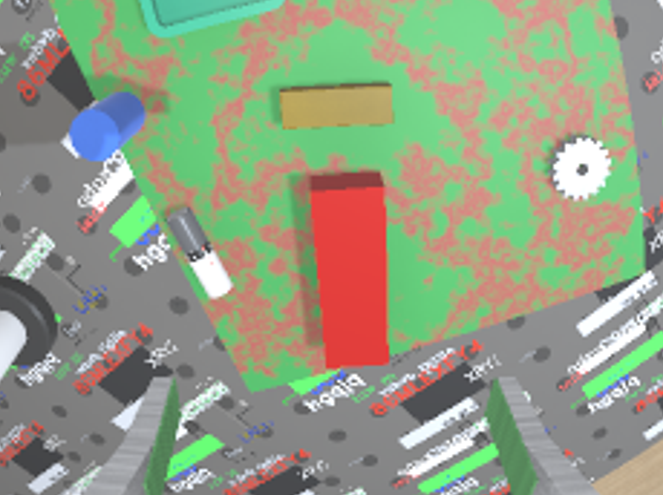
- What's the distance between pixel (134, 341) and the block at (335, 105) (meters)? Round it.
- Around 0.27 m
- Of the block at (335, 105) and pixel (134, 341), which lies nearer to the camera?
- The block at (335, 105)
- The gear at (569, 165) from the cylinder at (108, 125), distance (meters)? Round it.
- Around 0.32 m
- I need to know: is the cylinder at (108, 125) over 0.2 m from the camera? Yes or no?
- Yes
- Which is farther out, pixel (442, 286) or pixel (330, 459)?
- Pixel (330, 459)
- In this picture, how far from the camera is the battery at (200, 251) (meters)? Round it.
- Around 0.40 m
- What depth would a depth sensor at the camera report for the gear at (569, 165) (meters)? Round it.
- Around 0.38 m
